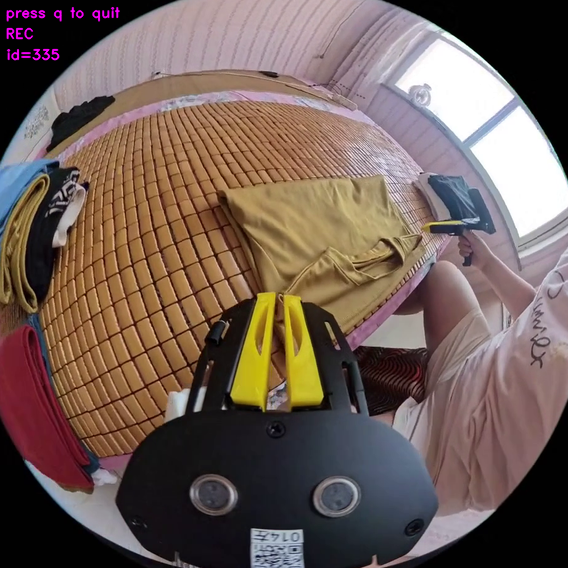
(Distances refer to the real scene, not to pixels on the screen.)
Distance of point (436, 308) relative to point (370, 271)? 295 mm
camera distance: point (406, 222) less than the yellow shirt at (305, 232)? no
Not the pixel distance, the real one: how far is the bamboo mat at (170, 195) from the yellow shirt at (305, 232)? 251 mm
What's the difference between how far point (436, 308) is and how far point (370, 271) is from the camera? 66 mm
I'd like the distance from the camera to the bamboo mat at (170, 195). 246 mm
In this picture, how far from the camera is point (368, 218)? 375 mm
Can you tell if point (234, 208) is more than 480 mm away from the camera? no
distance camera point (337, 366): 71 mm
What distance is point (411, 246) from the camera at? 394 mm
